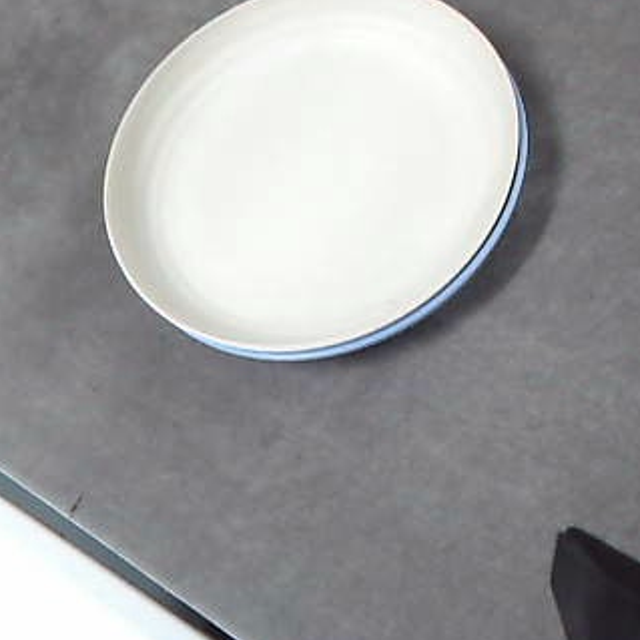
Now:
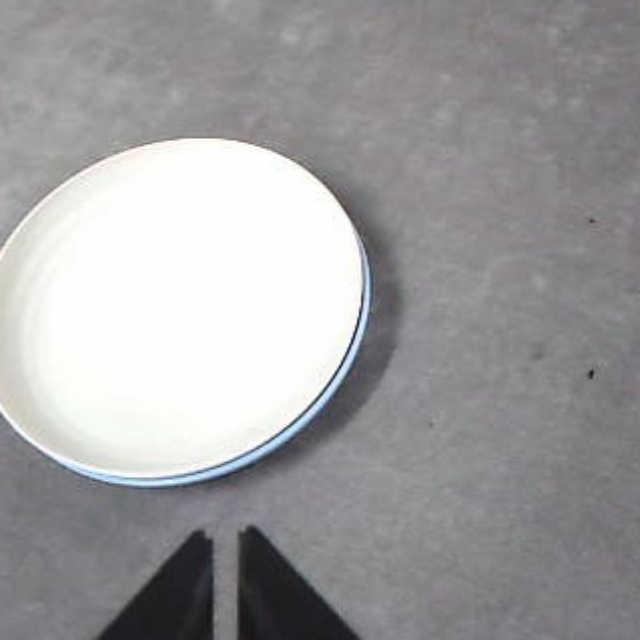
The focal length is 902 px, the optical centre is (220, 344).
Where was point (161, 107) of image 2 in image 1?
out of view
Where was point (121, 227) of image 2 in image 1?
[249, 86]
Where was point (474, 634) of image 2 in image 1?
[633, 519]
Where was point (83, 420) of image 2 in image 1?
[213, 292]
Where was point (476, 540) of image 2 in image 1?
[639, 421]
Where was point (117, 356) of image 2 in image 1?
[247, 225]
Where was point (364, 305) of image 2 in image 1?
[519, 164]
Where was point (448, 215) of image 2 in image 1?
[619, 58]
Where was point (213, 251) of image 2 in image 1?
[349, 109]
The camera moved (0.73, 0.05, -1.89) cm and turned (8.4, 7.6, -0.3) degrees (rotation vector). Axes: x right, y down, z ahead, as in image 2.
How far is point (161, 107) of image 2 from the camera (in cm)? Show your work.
In image 1: out of view, so can't triangulate
Depth: about 58.2 cm
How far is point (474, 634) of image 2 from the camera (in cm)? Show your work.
In image 1: (633, 519)
Lens distortion: small
Without the rotation = (633, 519) rotated by (-8.4, -7.6, 0.3) degrees = (507, 651)
Shift in x = 507 - 474 = 33 px
Pixels from centre = 507 - 220 = 287 px
Depth = (focal length * move right - pixels from centre * move ahead) / shift = (902 * 0.73 - 287 * (-1.89)) / 33 = (658.46 - (-542.43)) / 33 = 1200.89 / 33 = 36.4 cm
